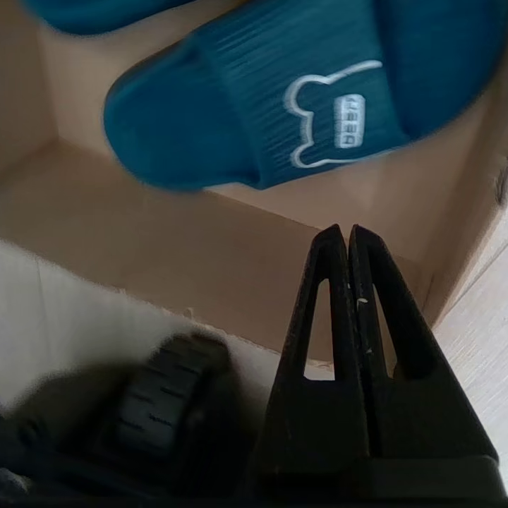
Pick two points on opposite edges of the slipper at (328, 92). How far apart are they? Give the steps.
True size ~ 23.0 cm
Edges: (107, 97), (482, 90)
Apparent size = sqrt((482 - 107)**2 + (97 - 90)**2) = 375 px
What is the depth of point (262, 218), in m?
0.354
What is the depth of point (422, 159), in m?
0.293
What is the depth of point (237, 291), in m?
0.307
